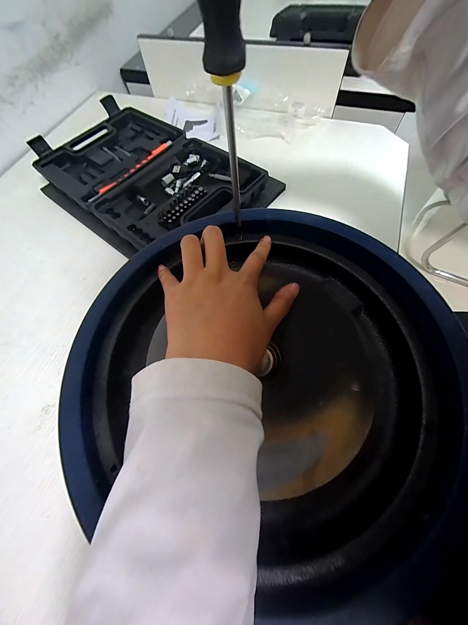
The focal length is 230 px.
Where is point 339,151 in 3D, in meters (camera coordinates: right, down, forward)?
(0.195, -0.296, 0.430)

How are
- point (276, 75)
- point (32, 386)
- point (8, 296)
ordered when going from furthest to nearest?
point (276, 75), point (8, 296), point (32, 386)

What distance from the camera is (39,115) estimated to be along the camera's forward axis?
1.577ft

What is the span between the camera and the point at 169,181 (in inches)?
14.28

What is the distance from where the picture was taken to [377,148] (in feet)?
1.38

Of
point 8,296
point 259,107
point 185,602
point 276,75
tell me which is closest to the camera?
point 185,602

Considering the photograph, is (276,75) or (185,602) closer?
(185,602)

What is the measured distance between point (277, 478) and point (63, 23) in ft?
2.73

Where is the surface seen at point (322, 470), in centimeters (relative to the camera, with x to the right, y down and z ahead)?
(6.0, 10.7, 15.9)

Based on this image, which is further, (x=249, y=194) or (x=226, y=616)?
(x=249, y=194)

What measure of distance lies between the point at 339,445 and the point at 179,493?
0.395 ft

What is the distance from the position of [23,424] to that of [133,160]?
1.371 ft

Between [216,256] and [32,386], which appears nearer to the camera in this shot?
[216,256]

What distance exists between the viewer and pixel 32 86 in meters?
0.45

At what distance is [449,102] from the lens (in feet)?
0.59

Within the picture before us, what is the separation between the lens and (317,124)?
17.56 inches

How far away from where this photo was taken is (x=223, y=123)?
1.439 feet

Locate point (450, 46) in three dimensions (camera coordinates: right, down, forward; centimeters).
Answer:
(13.9, -17.1, 15.0)

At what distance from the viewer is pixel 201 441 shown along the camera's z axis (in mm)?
103

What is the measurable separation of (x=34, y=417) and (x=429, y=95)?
0.47 metres

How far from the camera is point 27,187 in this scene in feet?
1.35

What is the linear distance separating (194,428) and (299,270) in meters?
0.20

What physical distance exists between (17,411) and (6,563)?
12.8 centimetres
